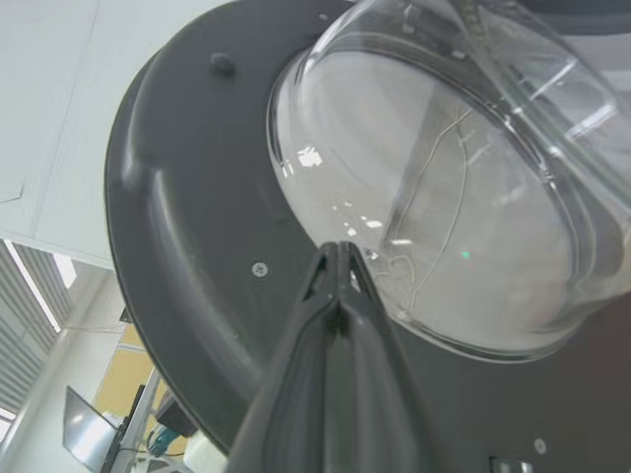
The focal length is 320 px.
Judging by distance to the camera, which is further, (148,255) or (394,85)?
(394,85)

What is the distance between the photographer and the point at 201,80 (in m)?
0.185

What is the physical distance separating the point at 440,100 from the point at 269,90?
104 millimetres

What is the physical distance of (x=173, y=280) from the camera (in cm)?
14.0

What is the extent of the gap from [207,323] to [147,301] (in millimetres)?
25

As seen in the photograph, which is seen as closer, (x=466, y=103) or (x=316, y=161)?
(x=316, y=161)

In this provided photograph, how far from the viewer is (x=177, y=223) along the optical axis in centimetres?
14.7

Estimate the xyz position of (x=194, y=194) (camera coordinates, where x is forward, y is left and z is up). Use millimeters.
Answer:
(155, 57, 20)

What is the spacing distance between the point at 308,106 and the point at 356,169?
46 mm

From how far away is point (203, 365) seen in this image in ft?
0.418

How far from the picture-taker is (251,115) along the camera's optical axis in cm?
18.5

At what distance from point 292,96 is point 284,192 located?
0.203ft

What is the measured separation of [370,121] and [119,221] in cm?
13.3

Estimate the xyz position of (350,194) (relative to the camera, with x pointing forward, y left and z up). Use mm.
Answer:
(169, -18, 23)

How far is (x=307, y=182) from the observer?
6.60 inches

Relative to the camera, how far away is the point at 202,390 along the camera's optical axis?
0.125m

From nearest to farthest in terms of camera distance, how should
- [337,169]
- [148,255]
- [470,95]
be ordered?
1. [148,255]
2. [337,169]
3. [470,95]

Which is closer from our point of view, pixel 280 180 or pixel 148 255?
pixel 148 255

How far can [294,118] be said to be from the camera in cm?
18.1

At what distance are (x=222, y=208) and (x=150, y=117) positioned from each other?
62mm

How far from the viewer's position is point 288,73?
20.1 cm

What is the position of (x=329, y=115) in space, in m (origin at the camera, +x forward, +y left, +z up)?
(0.176, -0.008, 0.067)

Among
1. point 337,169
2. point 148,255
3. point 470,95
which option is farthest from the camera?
point 470,95
